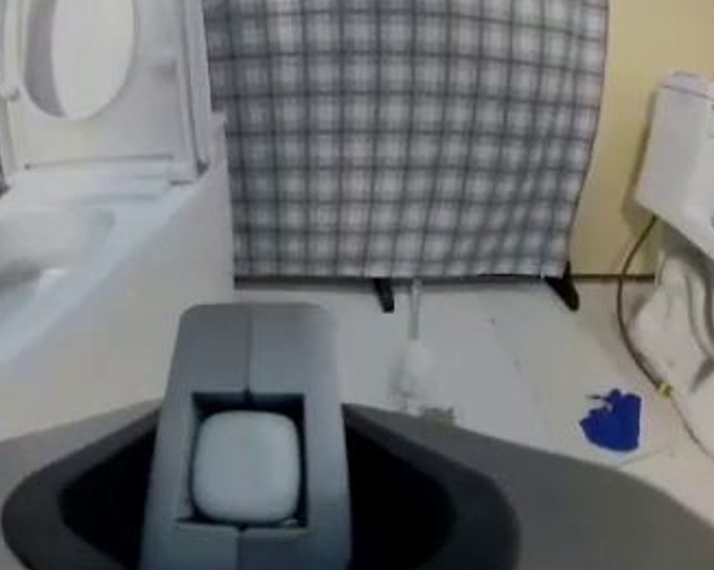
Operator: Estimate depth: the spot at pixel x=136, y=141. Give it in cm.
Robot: 36.9cm
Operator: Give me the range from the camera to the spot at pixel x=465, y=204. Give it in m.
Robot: 0.817m
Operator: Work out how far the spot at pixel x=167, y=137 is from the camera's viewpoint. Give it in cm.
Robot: 37.5cm
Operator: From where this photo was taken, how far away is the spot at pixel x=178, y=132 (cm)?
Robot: 37.5cm
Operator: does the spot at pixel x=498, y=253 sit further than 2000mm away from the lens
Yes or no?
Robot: no
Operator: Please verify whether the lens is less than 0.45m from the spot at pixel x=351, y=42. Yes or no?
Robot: no
